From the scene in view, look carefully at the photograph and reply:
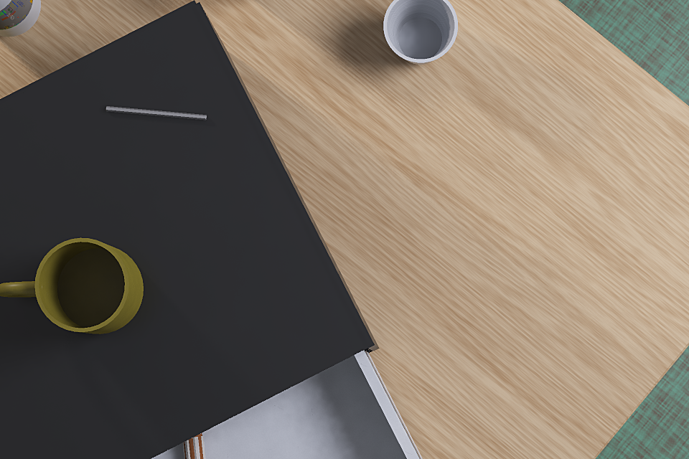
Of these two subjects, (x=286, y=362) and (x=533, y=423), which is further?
(x=533, y=423)

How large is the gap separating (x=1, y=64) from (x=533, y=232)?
518 millimetres

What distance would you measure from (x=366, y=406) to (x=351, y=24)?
0.392 metres

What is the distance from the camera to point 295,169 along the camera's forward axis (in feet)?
6.186

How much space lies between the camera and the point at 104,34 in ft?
6.233

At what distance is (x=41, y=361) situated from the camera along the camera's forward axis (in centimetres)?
162.7

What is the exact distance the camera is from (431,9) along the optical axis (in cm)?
185.7

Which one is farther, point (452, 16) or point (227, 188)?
point (452, 16)

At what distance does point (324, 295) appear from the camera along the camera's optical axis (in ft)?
5.326

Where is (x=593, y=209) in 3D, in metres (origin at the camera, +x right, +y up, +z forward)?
(0.229, 0.019, 1.874)

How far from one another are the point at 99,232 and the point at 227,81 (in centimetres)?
15.8

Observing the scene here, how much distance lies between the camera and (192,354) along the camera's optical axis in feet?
5.326

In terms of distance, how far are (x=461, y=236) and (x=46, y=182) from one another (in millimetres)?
424

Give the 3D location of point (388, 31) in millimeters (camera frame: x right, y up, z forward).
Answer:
(39, 177, 1824)

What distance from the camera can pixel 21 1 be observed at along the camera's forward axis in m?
1.822

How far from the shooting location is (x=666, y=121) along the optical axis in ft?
6.161
